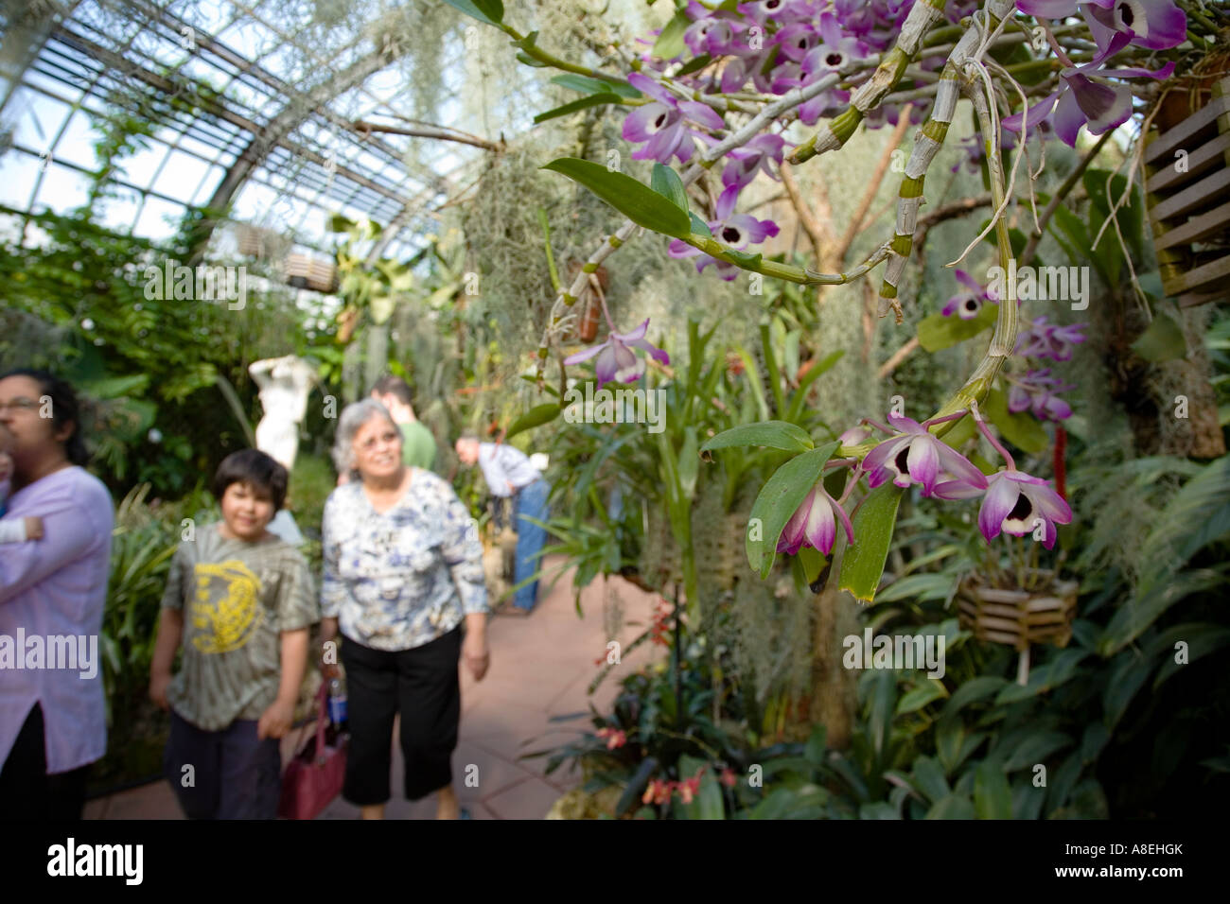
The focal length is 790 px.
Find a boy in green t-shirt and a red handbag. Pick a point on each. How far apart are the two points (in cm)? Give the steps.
Boy in green t-shirt: at (235, 649), depth ≈ 246.1 cm
Red handbag: at (314, 770), depth ≈ 267.4 cm
Offset across the image ≈ 49.1 cm
Depth offset = 267.4 - 246.1 = 21.3 cm
Straight-line distance = √(offset across the image² + depth offset²) = √(49.1² + 21.3²) = 53.5 cm
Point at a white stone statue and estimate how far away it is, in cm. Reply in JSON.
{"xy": [282, 421], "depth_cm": 345.4}
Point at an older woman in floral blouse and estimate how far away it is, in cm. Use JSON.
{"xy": [398, 609], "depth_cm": 274.8}
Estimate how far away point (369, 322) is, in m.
5.054
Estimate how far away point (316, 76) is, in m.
1.680
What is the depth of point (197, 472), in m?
5.123
